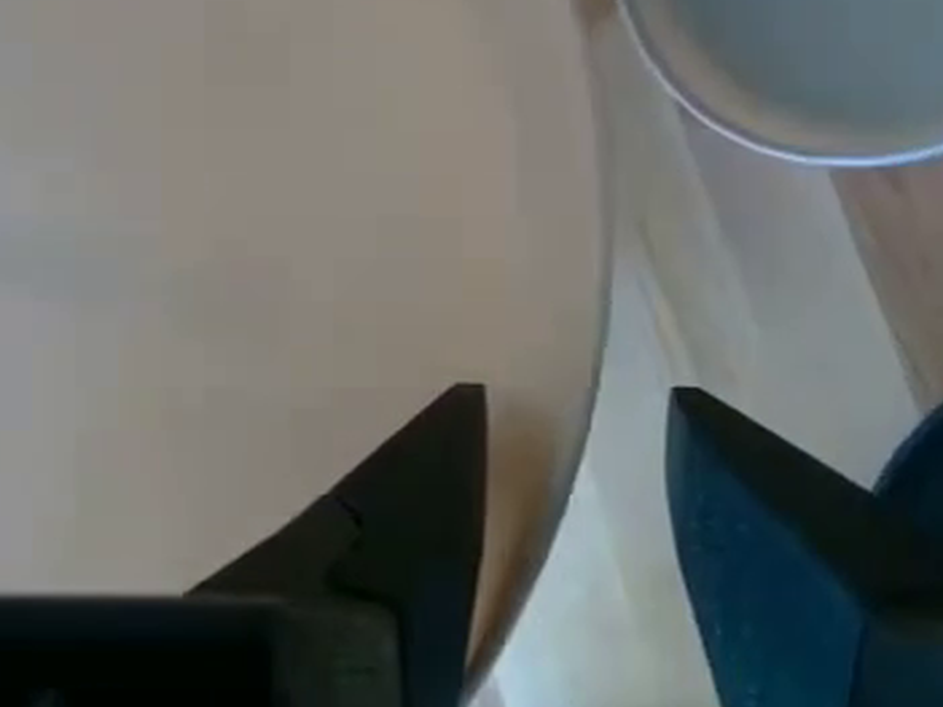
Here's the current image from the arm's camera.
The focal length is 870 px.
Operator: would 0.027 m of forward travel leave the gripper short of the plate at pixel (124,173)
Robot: Yes.
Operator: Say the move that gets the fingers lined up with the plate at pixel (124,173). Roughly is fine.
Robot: Left: 0.07 m / up: 0.02 m.
